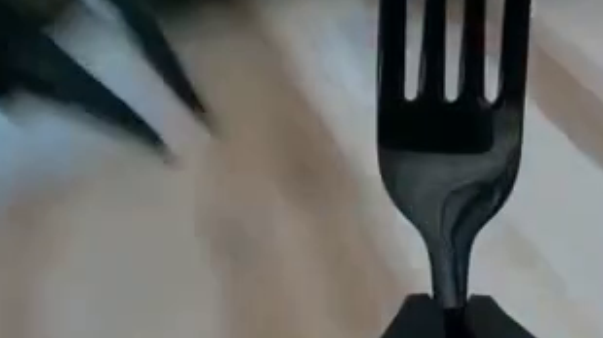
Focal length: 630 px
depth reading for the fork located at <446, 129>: 10.3 centimeters
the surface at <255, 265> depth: 29.6 centimeters
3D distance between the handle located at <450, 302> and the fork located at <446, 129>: 2.8 centimeters
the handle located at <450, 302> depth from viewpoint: 9.7 centimeters
